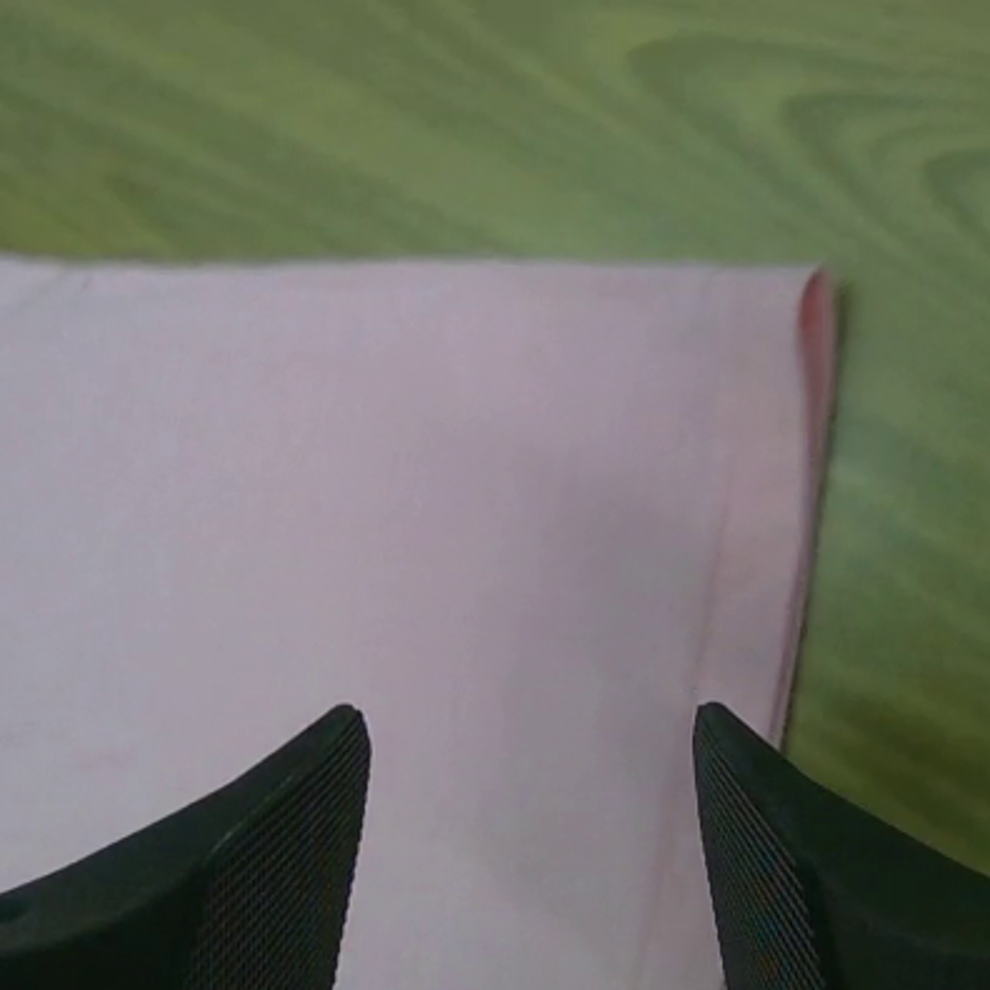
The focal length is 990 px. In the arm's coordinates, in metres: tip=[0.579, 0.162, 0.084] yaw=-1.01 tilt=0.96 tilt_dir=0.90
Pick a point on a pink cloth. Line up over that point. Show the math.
Pink cloth: at (103, 518)
Going straight down, the gripper lands at: (668, 693)
Offset right in the image ≈ -0.168 m
Offset up in the image ≈ 0.045 m
Image right, in the arm's axes = (cos(yaw), sin(yaw)) = (cos(-1.01), sin(-1.01)) = (0.532, -0.847)
Image up, in the arm's axes = (-sin(yaw), cos(yaw)) = (0.847, 0.532)
Move = offset right * image right + offset up * image up = -0.168 * (0.532, -0.847) + 0.045 * (0.847, 0.532) = (-0.051, 0.166) m
Target = tip + move = (0.579, 0.162) + (-0.051, 0.166) = (0.528, 0.328) m
Length of the move = sqrt((-0.051)^2 + 0.166^2) = 0.174 m
Lined up already (within 0.02 m)? 0.174 >= 0.02, so no
